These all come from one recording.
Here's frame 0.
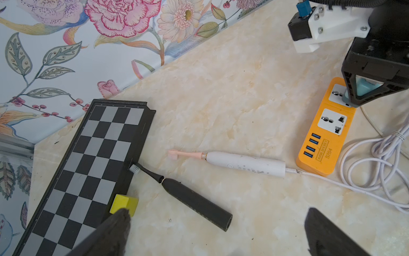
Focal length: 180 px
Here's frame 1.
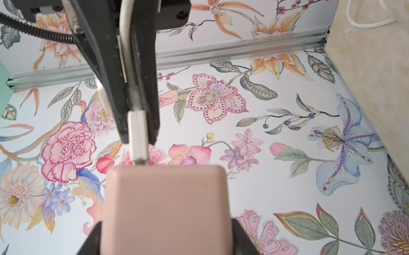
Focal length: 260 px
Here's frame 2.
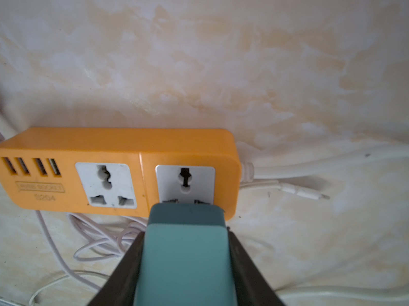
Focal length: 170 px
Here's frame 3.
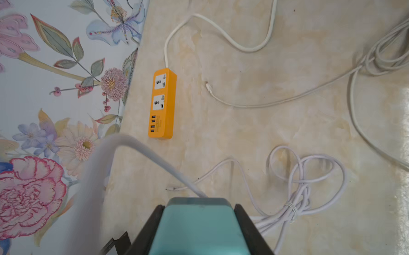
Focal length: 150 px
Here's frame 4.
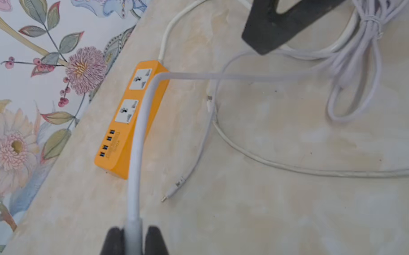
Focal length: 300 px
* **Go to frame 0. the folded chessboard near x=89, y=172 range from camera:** 0.373 meters
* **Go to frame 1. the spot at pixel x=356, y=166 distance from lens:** 0.558 meters
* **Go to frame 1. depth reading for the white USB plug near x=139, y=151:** 0.087 meters
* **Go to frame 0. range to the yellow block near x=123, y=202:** 0.332 meters
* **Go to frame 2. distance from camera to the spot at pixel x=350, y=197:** 0.141 meters
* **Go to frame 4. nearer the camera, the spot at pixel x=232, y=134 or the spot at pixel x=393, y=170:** The spot at pixel x=393, y=170
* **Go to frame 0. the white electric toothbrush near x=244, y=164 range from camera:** 0.301 meters
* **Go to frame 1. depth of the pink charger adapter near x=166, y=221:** 0.081 meters
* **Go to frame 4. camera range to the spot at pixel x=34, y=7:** 0.451 meters
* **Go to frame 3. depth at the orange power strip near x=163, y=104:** 0.354 meters
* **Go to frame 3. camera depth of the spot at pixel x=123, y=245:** 0.343 meters
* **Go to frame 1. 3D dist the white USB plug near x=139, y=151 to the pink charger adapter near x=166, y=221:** 0.022 meters
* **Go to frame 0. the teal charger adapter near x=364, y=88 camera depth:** 0.206 meters
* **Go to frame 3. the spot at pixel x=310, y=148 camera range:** 0.245 meters
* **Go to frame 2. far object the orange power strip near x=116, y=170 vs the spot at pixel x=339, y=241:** The spot at pixel x=339, y=241
